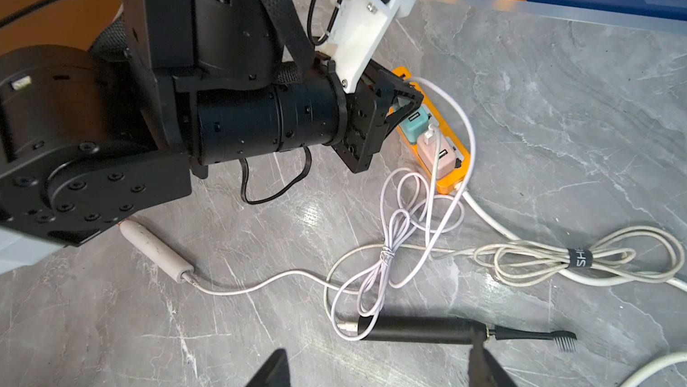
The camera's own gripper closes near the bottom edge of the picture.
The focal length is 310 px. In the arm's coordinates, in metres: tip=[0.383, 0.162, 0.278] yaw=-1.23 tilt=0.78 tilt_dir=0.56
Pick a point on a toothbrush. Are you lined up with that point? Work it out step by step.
Toothbrush: at (418, 330)
Going straight down, the gripper lands at: (430, 311)
Gap right in the image ≈ -0.012 m
Gap up in the image ≈ -0.017 m
Image right, in the arm's axes = (cos(yaw), sin(yaw)) = (cos(-1.23), sin(-1.23)) = (0.334, -0.942)
Image up, in the arm's axes = (-sin(yaw), cos(yaw)) = (0.942, 0.334)
Move = gap right * image right + gap up * image up = -0.012 * (0.334, -0.942) + (-0.017) * (0.942, 0.334) = (-0.020, 0.006) m
Goal = tip + move = (0.383, 0.162) + (-0.020, 0.006) = (0.363, 0.168) m
Length of the move = sqrt((-0.020)^2 + 0.006^2) = 0.021 m
Lined up (within 0.02 m)? 0.021 >= 0.02, so no
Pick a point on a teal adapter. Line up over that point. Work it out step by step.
Teal adapter: at (411, 123)
Going straight down, the gripper lands at: (430, 311)
Gap right in the image ≈ -0.010 m
Gap up in the image ≈ 0.178 m
Image right, in the arm's axes = (cos(yaw), sin(yaw)) = (cos(-1.23), sin(-1.23)) = (0.334, -0.942)
Image up, in the arm's axes = (-sin(yaw), cos(yaw)) = (0.942, 0.334)
Move = gap right * image right + gap up * image up = -0.010 * (0.334, -0.942) + 0.178 * (0.942, 0.334) = (0.164, 0.069) m
Goal = tip + move = (0.383, 0.162) + (0.164, 0.069) = (0.547, 0.231) m
Length of the move = sqrt(0.164^2 + 0.069^2) = 0.178 m
Already lined up (within 0.02 m)? 0.178 >= 0.02, so no
